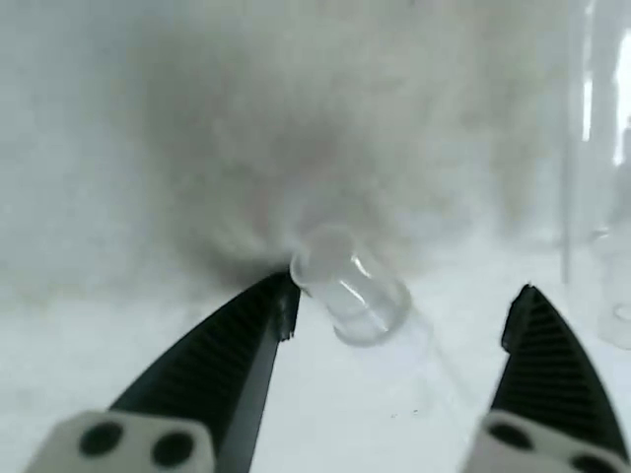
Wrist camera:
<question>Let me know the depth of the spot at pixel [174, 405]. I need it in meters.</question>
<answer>0.086 m.</answer>
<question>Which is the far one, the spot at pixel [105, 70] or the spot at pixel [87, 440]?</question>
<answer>The spot at pixel [105, 70].</answer>
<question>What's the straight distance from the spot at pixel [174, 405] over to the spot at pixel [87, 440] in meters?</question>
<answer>0.017 m.</answer>
